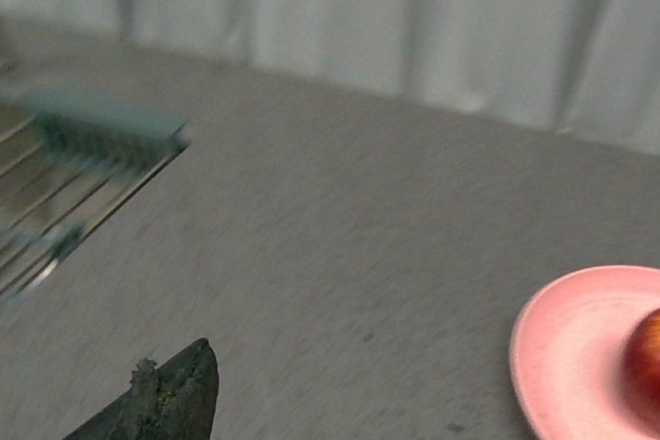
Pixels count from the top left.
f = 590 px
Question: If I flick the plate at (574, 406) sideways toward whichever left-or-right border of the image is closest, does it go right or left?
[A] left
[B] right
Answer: [B] right

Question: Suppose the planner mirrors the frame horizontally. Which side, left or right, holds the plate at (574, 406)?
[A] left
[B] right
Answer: [A] left

